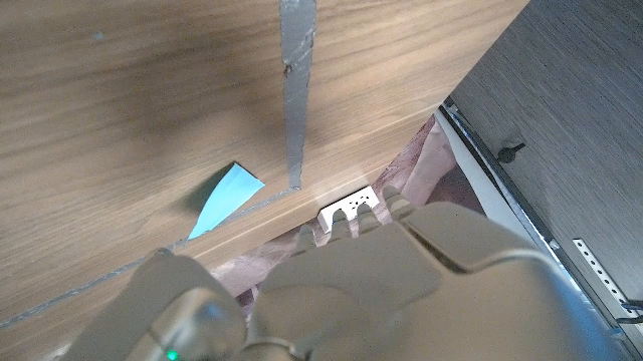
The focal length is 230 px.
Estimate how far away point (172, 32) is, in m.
0.087
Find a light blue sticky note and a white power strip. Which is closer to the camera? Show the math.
Light blue sticky note: pixel (237, 187), depth ≈ 21.7 cm
White power strip: pixel (365, 196), depth ≈ 55.5 cm
Compare the depths: 21.7 < 55.5
Answer: light blue sticky note
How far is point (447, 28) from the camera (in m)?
0.173
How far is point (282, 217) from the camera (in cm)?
42.5
